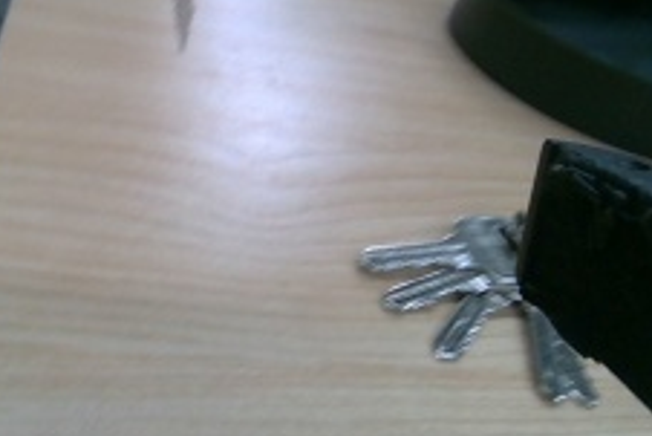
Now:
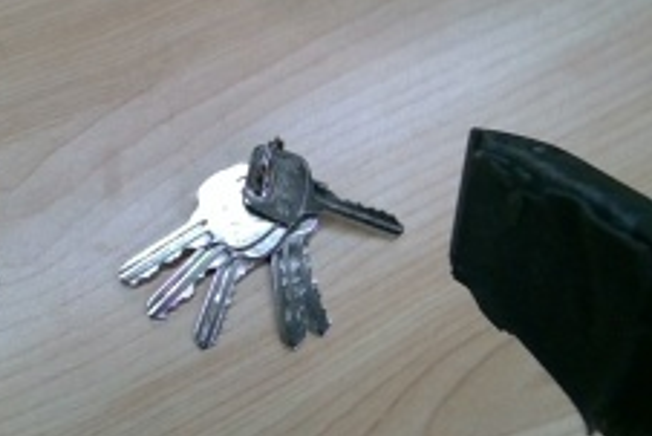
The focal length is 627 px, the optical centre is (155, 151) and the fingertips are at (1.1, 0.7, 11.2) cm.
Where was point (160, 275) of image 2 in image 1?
[402, 274]
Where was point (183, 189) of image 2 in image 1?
[434, 226]
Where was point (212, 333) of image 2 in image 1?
[453, 351]
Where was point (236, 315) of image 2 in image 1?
[483, 347]
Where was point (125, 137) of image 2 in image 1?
[378, 171]
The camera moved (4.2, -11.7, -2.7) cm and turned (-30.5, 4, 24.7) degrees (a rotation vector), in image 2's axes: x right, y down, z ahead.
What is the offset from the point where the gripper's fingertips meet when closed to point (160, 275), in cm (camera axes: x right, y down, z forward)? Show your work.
Same point in image 1: (402, 274)
Lens distortion: small
Corrected for the turn = (402, 274) rotated by (30.5, -4, -24.7) degrees = (326, -174)
Parallax in y = -174 - 275 = -449 px
Pixels from centre = -174 - 151 = -325 px
Depth = (focal length · move down - pixels from centre · move ahead) / parallax = (627 · (-11.7) - (-325) · (-2.7)) / (-449) = (-7335.9 - 877.5) / (-449) = -8213.4 / (-449) = 18.3 cm
Right of the camera = (x - centre x) · depth / focal length = (160 - 155) · 18.3 / 627 = 0.1 cm
Down from the camera = (y - centre y) · depth / focal length = (275 - 151) · 18.3 / 627 = 3.6 cm
From the fingertips = (right, down, depth) - fingertips = (0.1, 3.6, 18.3) - (1.1, 0.7, 11.2) = (-1.0, 2.9, 7.1) cm
Between the fingers? no
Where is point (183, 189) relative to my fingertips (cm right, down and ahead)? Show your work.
Same point in image 1: (434, 226)
Lens distortion: small
Corrected for the turn = (434, 226) rotated by (30.5, -4, -24.7) degrees = (346, -245)
Parallax in y = -245 - 189 = -434 px
Pixels from centre = -245 - 151 = -396 px
Depth = (focal length · move down - pixels from centre · move ahead) / parallax = (627 · (-11.7) - (-396) · (-2.7)) / (-434) = (-7335.9 - 1069.2) / (-434) = -8405.1 / (-434) = 19.4 cm
Right of the camera = (x - centre x) · depth / focal length = (183 - 155) · 19.4 / 627 = 0.9 cm
Down from the camera = (y - centre y) · depth / focal length = (189 - 151) · 19.4 / 627 = 1.2 cm
From the fingertips = (right, down, depth) - fingertips = (0.9, 1.2, 19.4) - (1.1, 0.7, 11.2) = (-0.2, 0.5, 8.2) cm
Between the fingers? no
